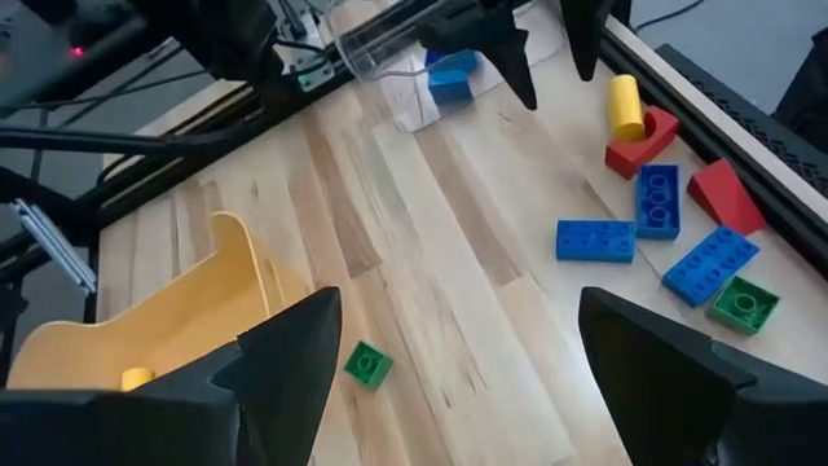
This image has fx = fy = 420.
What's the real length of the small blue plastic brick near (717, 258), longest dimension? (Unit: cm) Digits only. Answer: 6.7
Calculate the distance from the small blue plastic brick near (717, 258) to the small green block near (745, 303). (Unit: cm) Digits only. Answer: 3.8
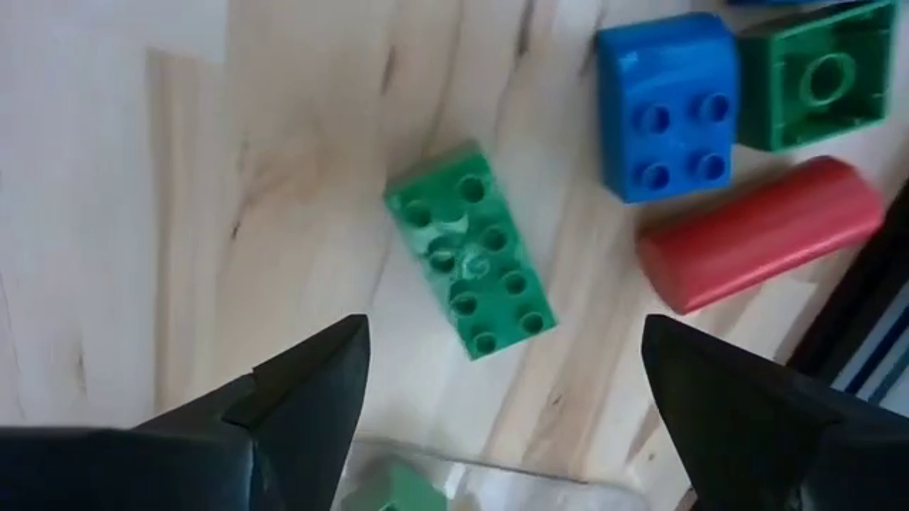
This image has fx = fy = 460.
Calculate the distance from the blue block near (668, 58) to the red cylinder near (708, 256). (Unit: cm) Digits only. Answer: 6.0
